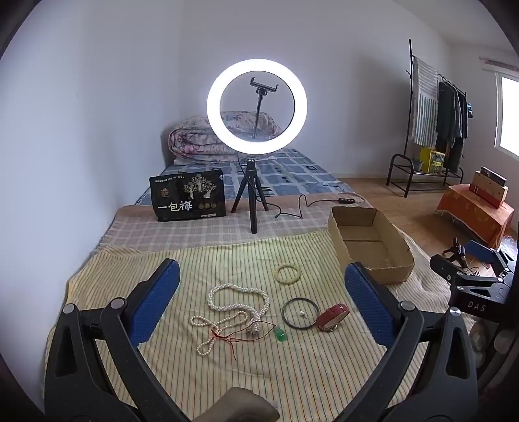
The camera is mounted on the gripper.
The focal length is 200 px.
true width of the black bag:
14.5 centimeters
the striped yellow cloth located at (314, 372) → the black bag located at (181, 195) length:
56.3 centimeters
